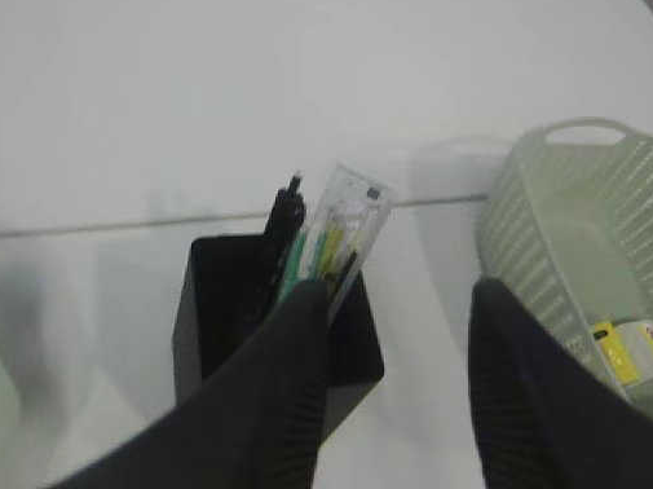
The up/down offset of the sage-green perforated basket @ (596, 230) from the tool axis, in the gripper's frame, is 16.2cm down.
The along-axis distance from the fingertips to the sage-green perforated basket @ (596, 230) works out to 34.9cm.
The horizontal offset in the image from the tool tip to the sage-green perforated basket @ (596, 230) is 15.9cm to the right.
